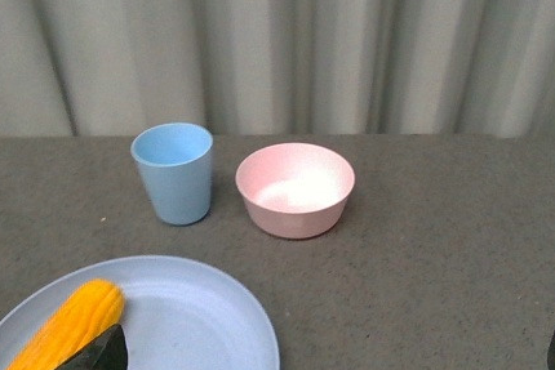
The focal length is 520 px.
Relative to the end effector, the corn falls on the left.
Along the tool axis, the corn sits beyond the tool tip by 22.9 centimetres.
